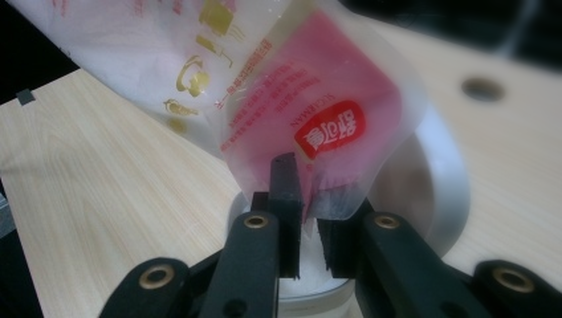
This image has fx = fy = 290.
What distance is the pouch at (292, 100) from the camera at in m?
Around 0.090 metres.
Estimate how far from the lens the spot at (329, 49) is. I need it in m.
Around 0.078 metres.
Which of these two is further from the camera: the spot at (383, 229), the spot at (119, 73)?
The spot at (119, 73).
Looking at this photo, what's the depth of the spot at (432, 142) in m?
Around 0.095 metres.
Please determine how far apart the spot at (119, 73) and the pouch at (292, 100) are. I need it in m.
Around 0.093 metres.
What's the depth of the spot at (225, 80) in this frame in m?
Around 0.097 metres.
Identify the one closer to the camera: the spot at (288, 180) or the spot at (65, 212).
The spot at (288, 180).
